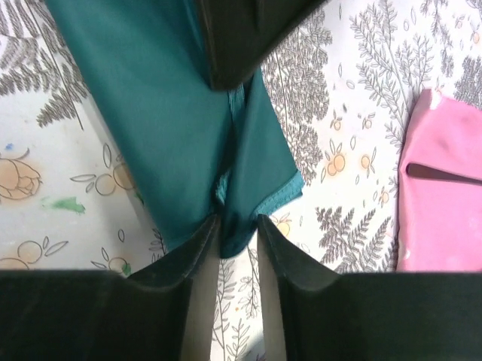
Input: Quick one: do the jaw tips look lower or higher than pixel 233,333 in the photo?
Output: In the photo, the jaw tips appear higher than pixel 233,333.
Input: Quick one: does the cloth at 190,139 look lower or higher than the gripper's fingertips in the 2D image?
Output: In the 2D image, the cloth at 190,139 appears higher than the gripper's fingertips.
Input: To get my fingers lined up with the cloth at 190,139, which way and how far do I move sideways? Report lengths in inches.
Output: Left: 1 inch.
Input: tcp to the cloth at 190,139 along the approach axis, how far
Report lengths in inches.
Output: 1 inch.
